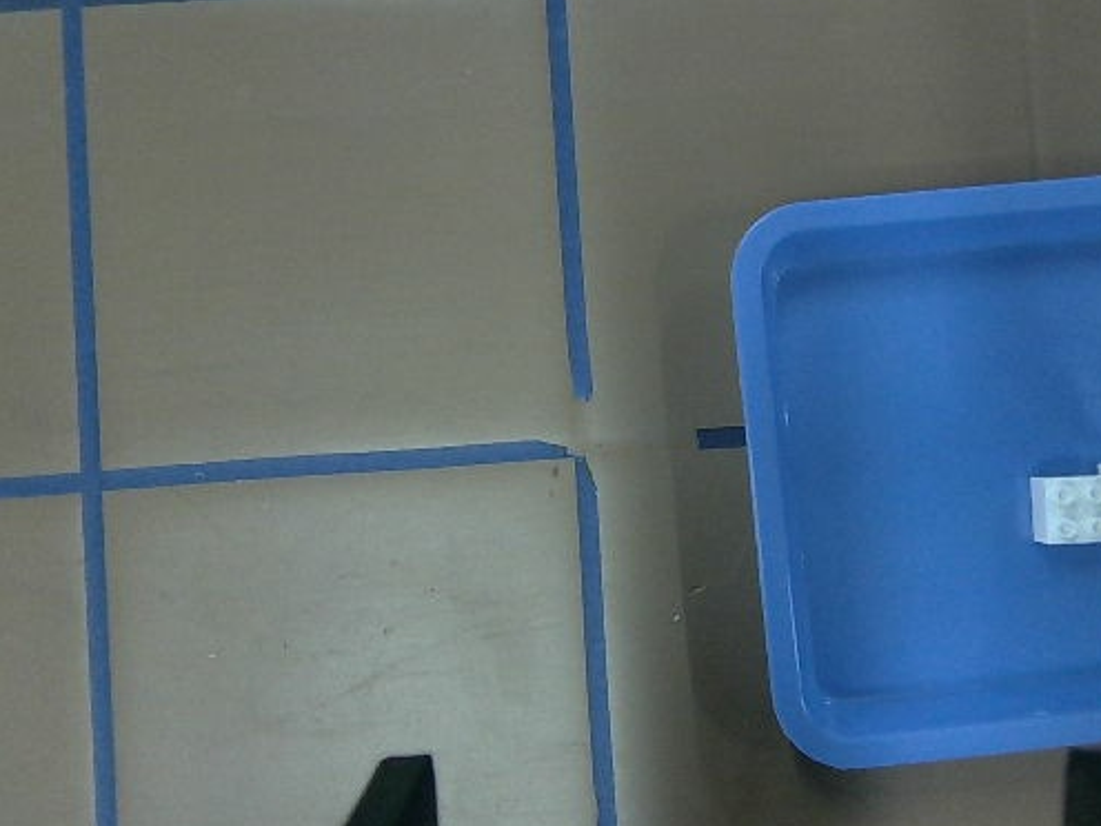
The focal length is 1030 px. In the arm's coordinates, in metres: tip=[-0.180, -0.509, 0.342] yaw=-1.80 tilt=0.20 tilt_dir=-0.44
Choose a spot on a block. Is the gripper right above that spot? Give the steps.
Block: pixel (1073, 507)
Going straight down, the gripper lands at: (679, 568)
Gap right in the picture ~ 0.189 m
Gap up in the picture ~ 0.028 m
Picture right, in the arm's axes = (cos(yaw), sin(yaw)) = (cos(-1.80), sin(-1.80)) = (-0.227, -0.974)
Picture up, in the arm's axes = (-sin(yaw), cos(yaw)) = (0.974, -0.227)
Move = gap right * picture right + gap up * picture up = 0.189 * (-0.227, -0.974) + 0.028 * (0.974, -0.227) = (-0.016, -0.190) m
New position = tip + move = (-0.180, -0.509) + (-0.016, -0.190) = (-0.196, -0.699) m
Length of the move = sqrt((-0.016)**2 + (-0.190)**2) = 0.191 m
Lined up (within 0.02 m)? 0.191 >= 0.02, so no
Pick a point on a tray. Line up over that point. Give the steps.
Tray: pixel (948, 347)
Going straight down, the gripper lands at: (679, 568)
Gap right in the picture ~ 0.136 m
Gap up in the picture ~ 0.107 m
Picture right, in the arm's axes = (cos(yaw), sin(yaw)) = (cos(-1.80), sin(-1.80)) = (-0.227, -0.974)
Picture up, in the arm's axes = (-sin(yaw), cos(yaw)) = (0.974, -0.227)
Move = gap right * picture right + gap up * picture up = 0.136 * (-0.227, -0.974) + 0.107 * (0.974, -0.227) = (0.073, -0.157) m
New position = tip + move = (-0.180, -0.509) + (0.073, -0.157) = (-0.107, -0.666) m
Length of the move = sqrt(0.073**2 + (-0.157)**2) = 0.173 m
Lined up already (within 0.02 m)? 0.173 >= 0.02, so no
